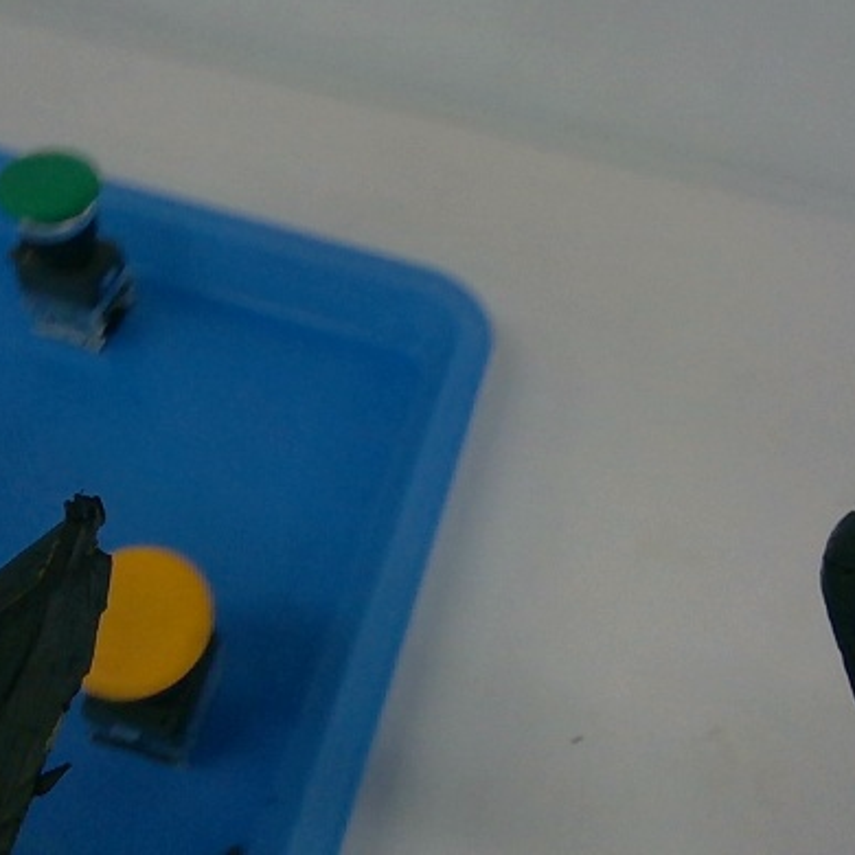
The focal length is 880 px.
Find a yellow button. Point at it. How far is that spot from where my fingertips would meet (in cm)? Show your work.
Where the fingertips would meet: pixel (468, 550), depth ≈ 10.1 cm
Yellow button: pixel (158, 619), depth ≈ 22.0 cm
Forward = object depth − fingertip depth = 22.0 − 10.1 = 11.9 cm
Right of the fingertips ≈ -6.7 cm
Down from the fingertips ≈ 4.4 cm
Straight-line distance = √(forward² + right² + down²) = √(11.9² + (-6.7)² + 4.4²) = 14.3 cm
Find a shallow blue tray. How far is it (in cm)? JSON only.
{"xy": [266, 426], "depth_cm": 34.5}
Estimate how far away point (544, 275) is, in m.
0.422
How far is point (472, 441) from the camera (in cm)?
35.4
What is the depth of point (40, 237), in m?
0.316
